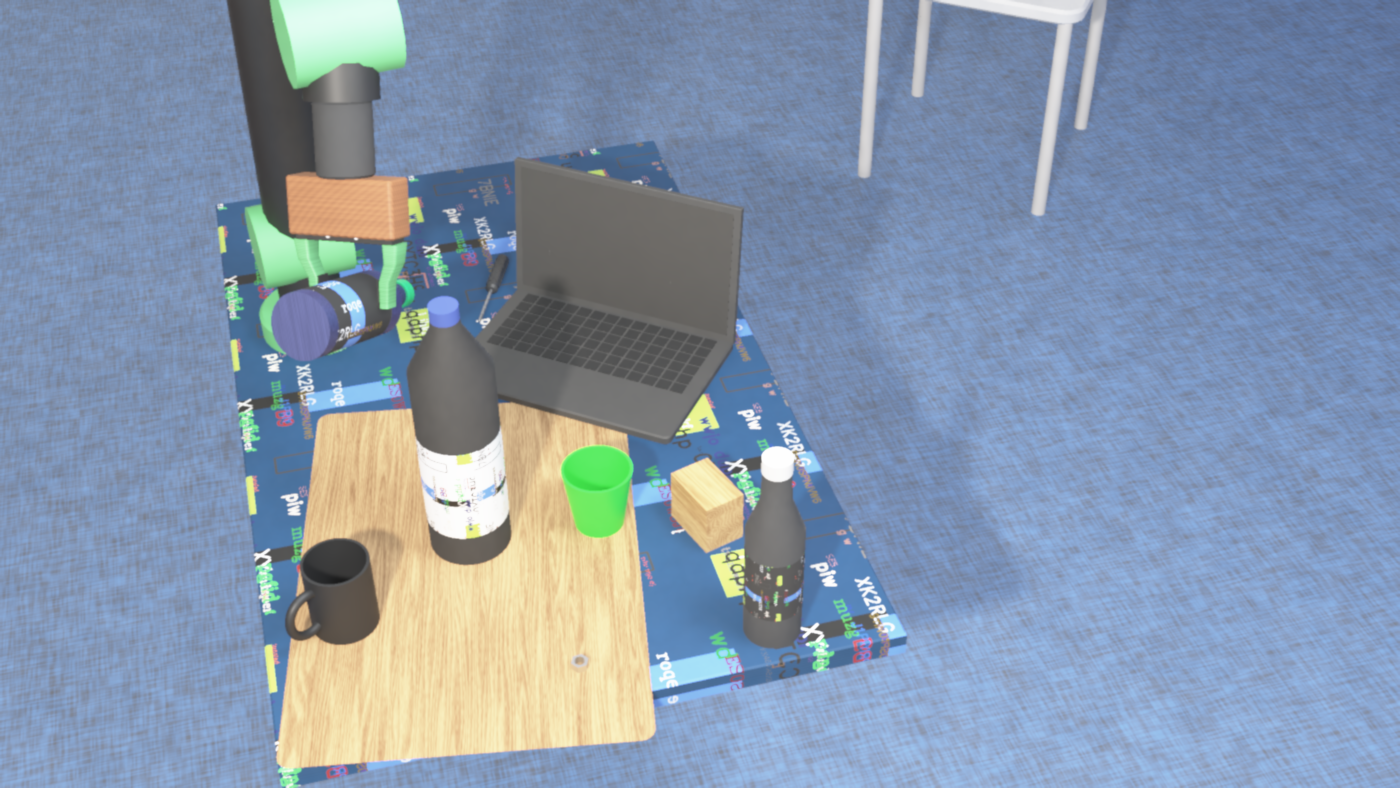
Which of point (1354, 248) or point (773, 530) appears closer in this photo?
point (773, 530)

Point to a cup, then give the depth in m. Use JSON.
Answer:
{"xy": [597, 488], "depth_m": 1.861}

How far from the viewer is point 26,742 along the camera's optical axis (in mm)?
2425

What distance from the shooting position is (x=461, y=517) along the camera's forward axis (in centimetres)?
175.8

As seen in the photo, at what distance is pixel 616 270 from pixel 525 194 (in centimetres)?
14.7

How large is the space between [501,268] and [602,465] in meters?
0.460

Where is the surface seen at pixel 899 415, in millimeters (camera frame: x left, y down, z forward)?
(-354, 38, 2990)

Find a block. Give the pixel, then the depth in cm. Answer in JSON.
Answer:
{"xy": [707, 505], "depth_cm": 178.4}

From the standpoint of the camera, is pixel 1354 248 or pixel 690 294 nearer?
pixel 690 294

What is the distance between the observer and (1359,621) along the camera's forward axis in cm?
260.1

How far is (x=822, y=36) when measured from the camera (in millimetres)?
4112

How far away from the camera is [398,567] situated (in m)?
1.800

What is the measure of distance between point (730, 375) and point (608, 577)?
1.214 feet

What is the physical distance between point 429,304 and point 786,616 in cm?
46.9

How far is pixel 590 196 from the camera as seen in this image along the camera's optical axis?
6.764 feet

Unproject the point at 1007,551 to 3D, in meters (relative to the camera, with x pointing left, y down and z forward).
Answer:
(-0.496, 0.254, 2.722)

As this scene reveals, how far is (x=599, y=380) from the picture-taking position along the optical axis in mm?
2029

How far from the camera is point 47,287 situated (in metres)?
3.301

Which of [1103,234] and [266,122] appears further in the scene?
[1103,234]
